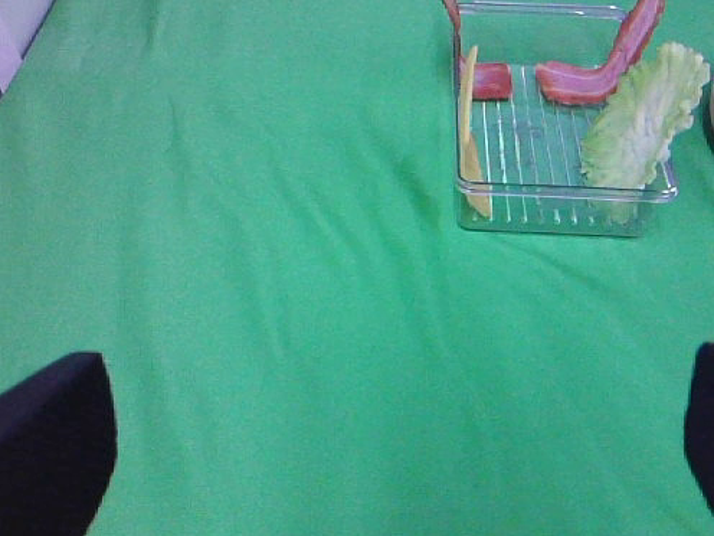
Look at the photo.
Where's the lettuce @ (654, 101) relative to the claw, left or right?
Right

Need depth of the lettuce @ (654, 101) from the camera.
~45.7 cm

